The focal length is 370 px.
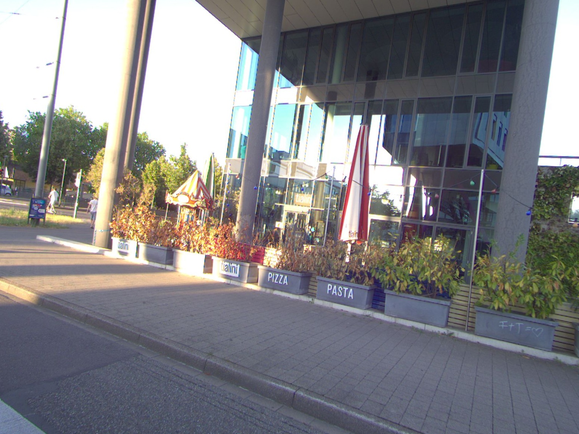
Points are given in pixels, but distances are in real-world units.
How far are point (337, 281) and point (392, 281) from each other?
3.21ft

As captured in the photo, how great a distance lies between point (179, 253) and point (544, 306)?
7.08m

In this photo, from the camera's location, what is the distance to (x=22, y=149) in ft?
197

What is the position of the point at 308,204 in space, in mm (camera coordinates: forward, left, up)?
(17304, -860, 548)

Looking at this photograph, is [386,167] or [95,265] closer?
[95,265]

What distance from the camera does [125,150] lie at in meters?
11.7

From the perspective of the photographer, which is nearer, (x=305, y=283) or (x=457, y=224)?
(x=305, y=283)

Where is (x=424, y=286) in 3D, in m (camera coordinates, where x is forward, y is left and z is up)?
(6.20, -2.26, -1.12)

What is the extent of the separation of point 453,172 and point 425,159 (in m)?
1.14

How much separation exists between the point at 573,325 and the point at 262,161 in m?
8.99

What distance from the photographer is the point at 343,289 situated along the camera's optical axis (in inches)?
262

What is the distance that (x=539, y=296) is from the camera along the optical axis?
5.48 m

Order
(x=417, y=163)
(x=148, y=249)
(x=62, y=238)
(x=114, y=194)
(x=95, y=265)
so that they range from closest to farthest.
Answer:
(x=95, y=265), (x=148, y=249), (x=114, y=194), (x=62, y=238), (x=417, y=163)

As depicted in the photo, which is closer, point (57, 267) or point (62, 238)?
point (57, 267)

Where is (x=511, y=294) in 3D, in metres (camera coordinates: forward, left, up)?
(5.41, -3.22, -1.10)

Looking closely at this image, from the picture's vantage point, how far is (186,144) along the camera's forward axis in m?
31.6

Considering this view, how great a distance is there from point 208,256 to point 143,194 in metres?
5.19

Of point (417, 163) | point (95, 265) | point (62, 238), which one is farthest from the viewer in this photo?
point (417, 163)

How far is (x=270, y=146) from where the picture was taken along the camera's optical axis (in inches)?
714

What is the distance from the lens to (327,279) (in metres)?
7.13

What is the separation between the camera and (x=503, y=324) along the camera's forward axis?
5.44 m

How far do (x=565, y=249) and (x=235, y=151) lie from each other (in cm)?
1591

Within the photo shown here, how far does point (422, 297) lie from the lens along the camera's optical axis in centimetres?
614
